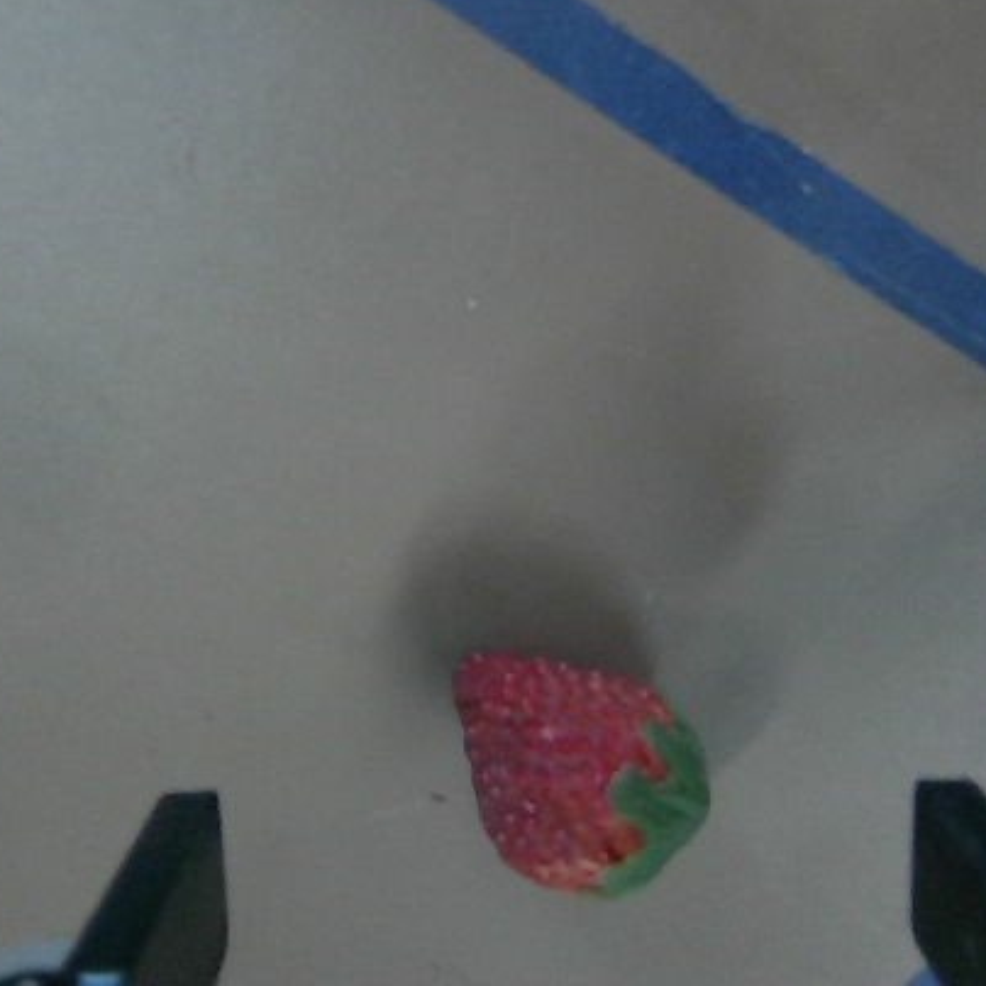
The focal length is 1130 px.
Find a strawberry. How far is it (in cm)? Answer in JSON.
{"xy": [586, 767], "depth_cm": 15.1}
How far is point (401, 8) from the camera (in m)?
0.136
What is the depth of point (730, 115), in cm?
13.9
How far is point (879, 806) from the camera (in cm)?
17.9
